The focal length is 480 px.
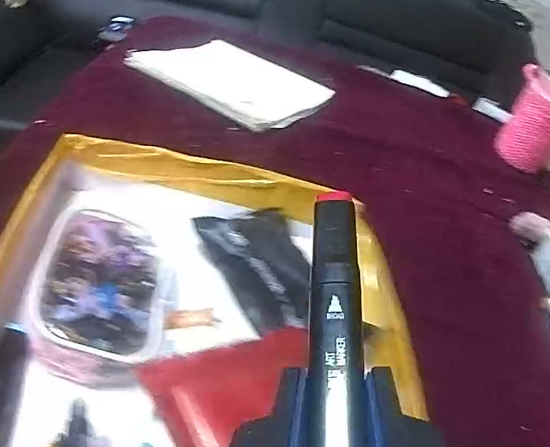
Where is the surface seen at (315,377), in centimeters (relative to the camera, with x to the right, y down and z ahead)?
(0.9, 3.8, 11.3)

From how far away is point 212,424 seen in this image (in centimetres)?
16.9

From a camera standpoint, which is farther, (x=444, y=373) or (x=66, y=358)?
(x=444, y=373)

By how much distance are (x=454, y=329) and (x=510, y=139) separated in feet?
1.307

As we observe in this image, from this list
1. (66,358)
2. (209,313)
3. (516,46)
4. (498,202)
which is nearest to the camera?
(66,358)

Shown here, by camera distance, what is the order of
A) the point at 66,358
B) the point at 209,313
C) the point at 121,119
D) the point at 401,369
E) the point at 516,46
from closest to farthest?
the point at 66,358
the point at 401,369
the point at 209,313
the point at 121,119
the point at 516,46

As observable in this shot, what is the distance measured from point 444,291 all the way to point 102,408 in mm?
271

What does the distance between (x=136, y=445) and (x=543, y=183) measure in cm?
63.2

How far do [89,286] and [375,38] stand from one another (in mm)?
1433

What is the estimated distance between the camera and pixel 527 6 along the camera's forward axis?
1572mm

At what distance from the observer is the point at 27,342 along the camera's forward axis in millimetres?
211

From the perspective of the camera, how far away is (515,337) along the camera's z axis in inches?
13.49

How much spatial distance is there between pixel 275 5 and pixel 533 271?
1.214 m

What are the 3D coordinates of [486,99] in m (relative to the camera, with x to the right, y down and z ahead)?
(0.741, -0.456, 1.546)

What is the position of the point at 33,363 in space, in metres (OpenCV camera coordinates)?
(-0.126, 0.068, 0.215)

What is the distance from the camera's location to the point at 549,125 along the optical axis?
1.852 ft

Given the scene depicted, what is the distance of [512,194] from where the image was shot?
54.7 centimetres

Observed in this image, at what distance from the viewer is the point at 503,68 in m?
1.506

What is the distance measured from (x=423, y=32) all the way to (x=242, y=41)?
1.032 metres

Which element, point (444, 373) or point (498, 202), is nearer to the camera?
point (444, 373)

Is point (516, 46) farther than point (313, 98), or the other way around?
point (516, 46)

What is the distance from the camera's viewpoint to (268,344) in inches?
8.32

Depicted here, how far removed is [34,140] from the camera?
35.4 cm
